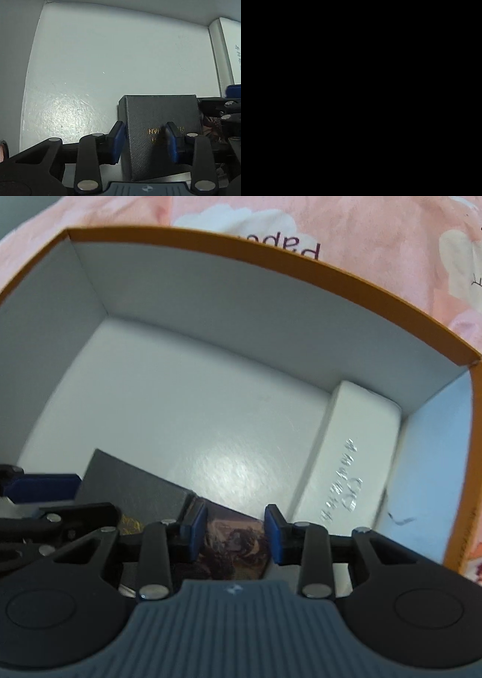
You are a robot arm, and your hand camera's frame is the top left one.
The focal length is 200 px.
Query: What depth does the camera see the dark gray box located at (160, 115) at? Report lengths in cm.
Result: 16.6 cm.
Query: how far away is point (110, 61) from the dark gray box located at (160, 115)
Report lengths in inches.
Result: 3.4 in.
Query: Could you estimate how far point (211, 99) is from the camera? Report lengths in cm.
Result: 17.2 cm.
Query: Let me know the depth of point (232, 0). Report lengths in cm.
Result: 20.0 cm.
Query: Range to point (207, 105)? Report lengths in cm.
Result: 17.3 cm.
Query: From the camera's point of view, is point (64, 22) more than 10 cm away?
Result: Yes.
